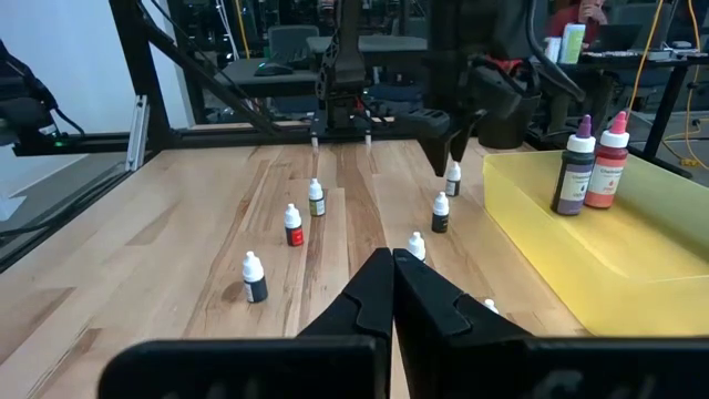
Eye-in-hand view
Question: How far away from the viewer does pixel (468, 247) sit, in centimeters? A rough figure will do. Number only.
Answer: 39

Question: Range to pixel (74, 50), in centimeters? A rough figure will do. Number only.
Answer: 184

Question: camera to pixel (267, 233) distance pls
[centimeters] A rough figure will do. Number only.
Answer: 43

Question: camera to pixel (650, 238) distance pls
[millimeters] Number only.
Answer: 398

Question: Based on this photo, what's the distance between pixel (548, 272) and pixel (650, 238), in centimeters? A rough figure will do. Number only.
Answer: 16

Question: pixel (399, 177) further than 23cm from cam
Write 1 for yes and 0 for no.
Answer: 1

